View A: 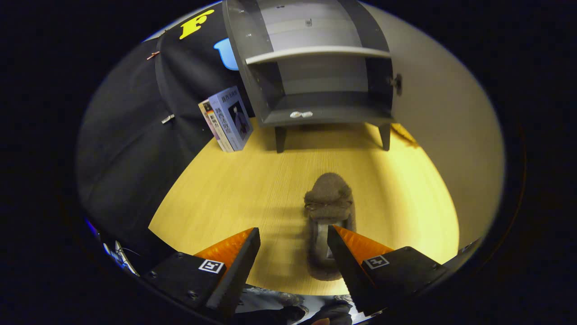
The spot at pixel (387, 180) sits 0.311 m from the camera.
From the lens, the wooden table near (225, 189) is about 0.410 m away.
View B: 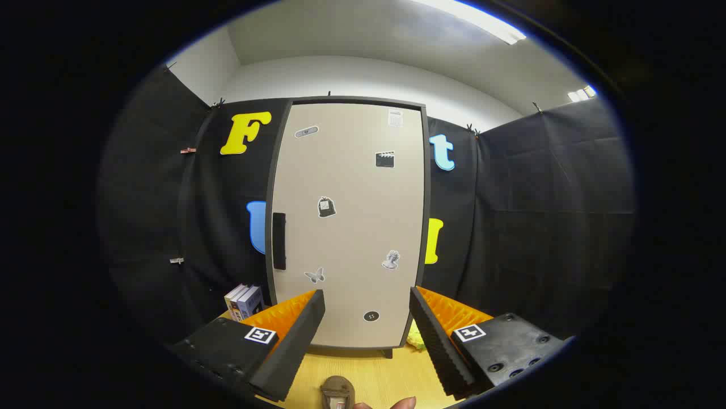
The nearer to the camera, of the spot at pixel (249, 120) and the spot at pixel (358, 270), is the spot at pixel (358, 270).
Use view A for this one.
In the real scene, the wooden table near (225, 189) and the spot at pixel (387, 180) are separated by 0.449 m, point to point.
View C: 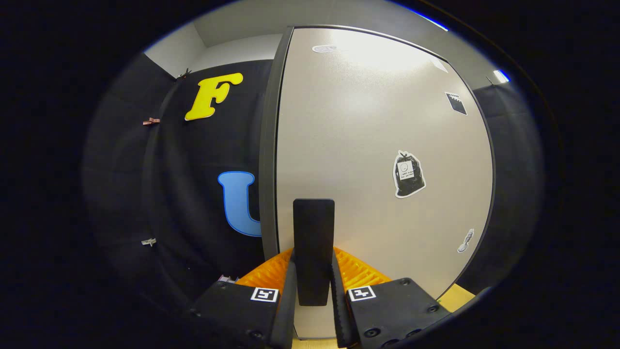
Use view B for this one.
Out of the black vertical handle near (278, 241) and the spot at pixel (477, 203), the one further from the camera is the spot at pixel (477, 203).
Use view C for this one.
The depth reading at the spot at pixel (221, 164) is 0.602 m.
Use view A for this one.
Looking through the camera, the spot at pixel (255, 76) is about 0.295 m away.
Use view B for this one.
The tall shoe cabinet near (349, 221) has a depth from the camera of 0.410 m.
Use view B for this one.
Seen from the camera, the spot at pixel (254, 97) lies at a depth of 0.855 m.
